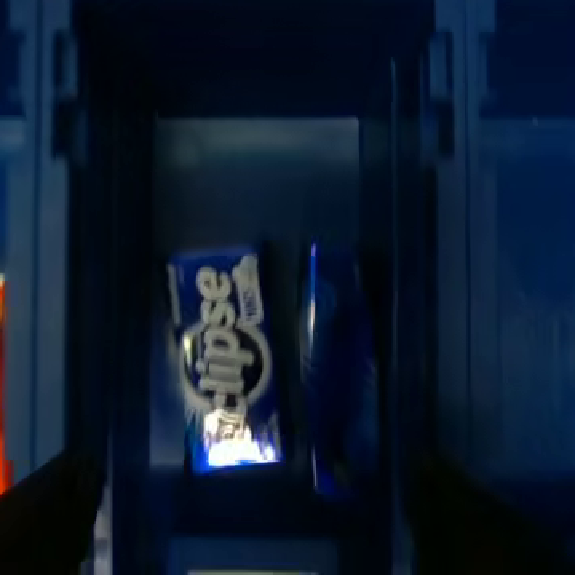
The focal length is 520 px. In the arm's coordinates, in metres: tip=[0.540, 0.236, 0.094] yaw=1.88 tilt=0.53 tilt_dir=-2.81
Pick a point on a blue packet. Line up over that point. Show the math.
Blue packet: pixel (226, 372)
Where the gripper would land: (263, 392)
Gap right in the image ≈ -0.013 m
Gap up in the image ≈ 0.006 m
Image right, in the arm's axes = (cos(yaw), sin(yaw)) = (cos(1.88), sin(1.88)) = (-0.304, 0.953)
Image up, in the arm's axes = (-sin(yaw), cos(yaw)) = (-0.953, -0.304)
Move = gap right × image right + gap up × image up = -0.013 × (-0.304, 0.953) + 0.006 × (-0.953, -0.304) = (-0.002, -0.014) m
New position = tip + move = (0.540, 0.236) + (-0.002, -0.014) = (0.538, 0.222) m
Distance to move = √((-0.002)² + (-0.014)²) = 0.014 m
Lined up before the move (within 0.02 m)? 0.014 < 0.02, so yes
